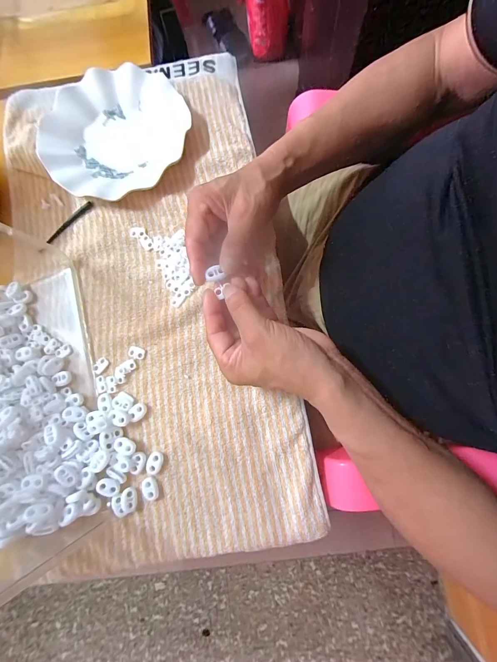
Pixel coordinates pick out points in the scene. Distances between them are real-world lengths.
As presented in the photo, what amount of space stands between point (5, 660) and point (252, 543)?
0.98m

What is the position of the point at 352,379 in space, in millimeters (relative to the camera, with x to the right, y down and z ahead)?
(87, 40, 242)

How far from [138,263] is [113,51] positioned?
0.34 meters

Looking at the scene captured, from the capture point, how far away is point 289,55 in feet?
3.33

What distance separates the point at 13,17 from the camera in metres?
0.42

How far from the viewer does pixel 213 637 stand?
2.336ft

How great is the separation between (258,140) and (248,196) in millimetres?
1058

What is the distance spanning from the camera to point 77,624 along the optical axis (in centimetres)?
74.7

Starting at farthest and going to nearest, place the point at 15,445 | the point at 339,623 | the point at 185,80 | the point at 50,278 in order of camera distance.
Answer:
the point at 339,623
the point at 185,80
the point at 50,278
the point at 15,445

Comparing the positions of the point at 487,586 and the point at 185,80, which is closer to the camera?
the point at 487,586

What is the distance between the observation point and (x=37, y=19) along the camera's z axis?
42.7cm

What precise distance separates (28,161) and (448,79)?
19.63 inches

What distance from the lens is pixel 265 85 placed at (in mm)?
1041

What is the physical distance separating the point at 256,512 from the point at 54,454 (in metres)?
0.21

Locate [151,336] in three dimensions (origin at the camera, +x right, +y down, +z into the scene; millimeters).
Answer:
(-110, 6, 326)

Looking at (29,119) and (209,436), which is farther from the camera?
(29,119)

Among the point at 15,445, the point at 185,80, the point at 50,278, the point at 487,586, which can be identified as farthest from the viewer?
the point at 185,80

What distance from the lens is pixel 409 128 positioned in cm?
31.6

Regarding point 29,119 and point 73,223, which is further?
point 29,119

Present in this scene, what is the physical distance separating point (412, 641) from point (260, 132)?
1.58 metres

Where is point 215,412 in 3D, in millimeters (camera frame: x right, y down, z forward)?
(-35, 87, 308)

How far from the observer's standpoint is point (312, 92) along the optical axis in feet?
1.23

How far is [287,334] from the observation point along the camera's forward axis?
0.23 metres
